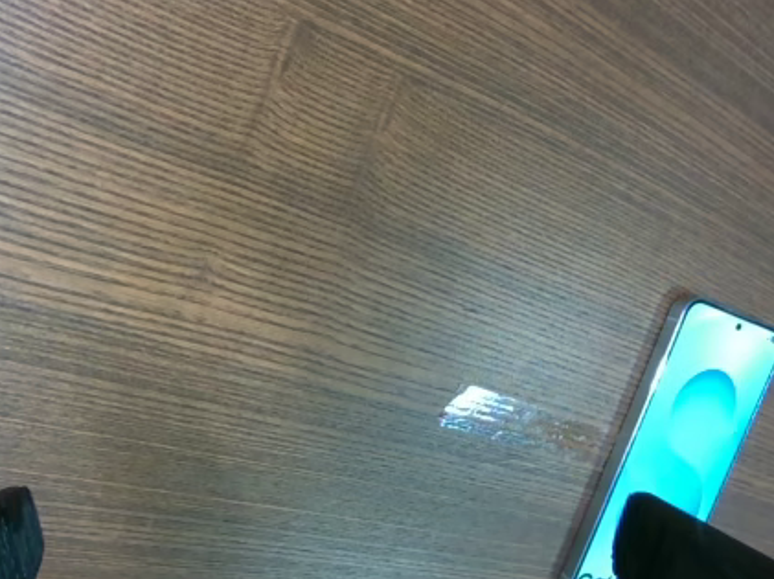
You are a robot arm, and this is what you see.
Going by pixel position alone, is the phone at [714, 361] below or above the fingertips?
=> above
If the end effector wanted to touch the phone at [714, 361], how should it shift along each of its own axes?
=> 6.5 in to the right, 2.4 in down and 6.0 in forward
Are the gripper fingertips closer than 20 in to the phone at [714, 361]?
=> yes
